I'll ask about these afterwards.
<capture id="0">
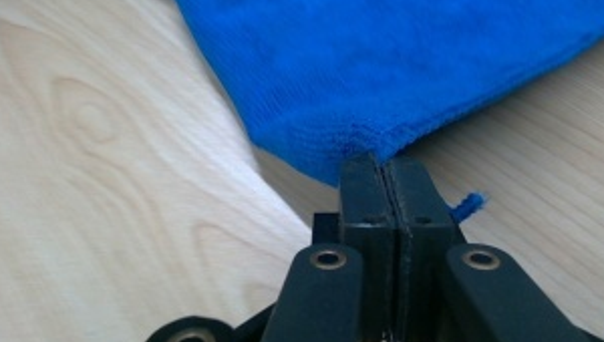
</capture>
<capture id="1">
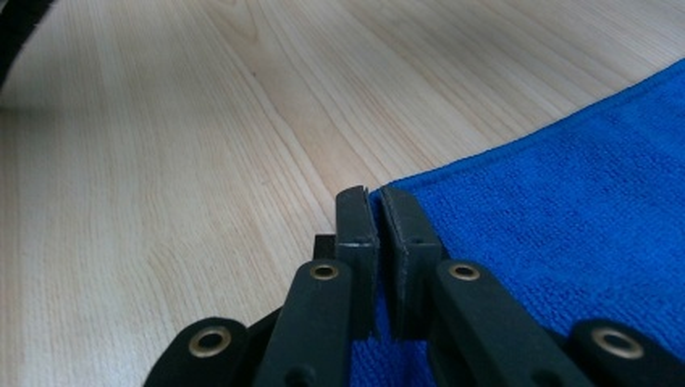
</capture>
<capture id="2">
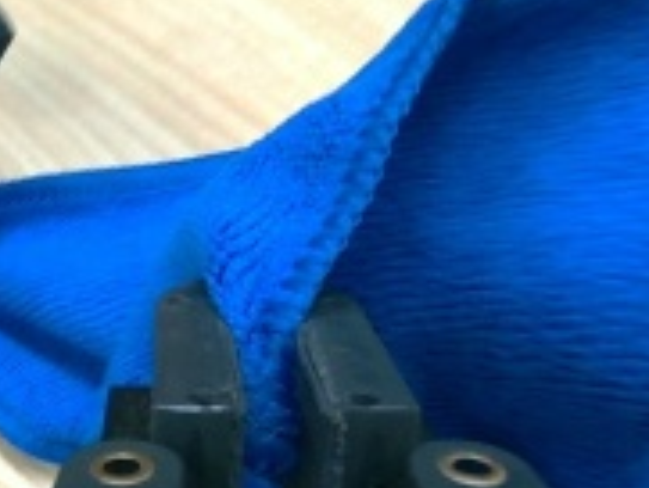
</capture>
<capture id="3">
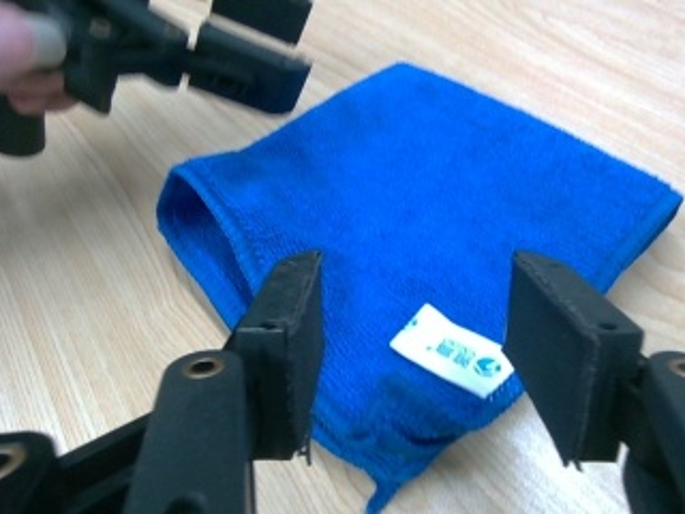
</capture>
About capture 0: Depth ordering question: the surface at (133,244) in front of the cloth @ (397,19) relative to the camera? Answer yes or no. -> yes
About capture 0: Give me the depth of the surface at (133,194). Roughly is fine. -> 16 centimeters
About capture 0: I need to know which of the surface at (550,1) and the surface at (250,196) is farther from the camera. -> the surface at (550,1)
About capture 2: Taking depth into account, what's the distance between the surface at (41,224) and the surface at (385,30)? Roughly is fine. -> 14 centimeters
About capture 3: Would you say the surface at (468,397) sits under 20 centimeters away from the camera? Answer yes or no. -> yes
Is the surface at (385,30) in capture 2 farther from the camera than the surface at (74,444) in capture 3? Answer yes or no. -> yes
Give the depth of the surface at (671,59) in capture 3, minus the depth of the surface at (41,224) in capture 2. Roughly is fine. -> 4 centimeters
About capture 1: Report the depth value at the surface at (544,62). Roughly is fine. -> 16 centimeters
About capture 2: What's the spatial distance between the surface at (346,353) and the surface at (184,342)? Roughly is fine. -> 2 centimeters
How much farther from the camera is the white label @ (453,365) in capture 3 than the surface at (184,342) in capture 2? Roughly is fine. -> 5 centimeters
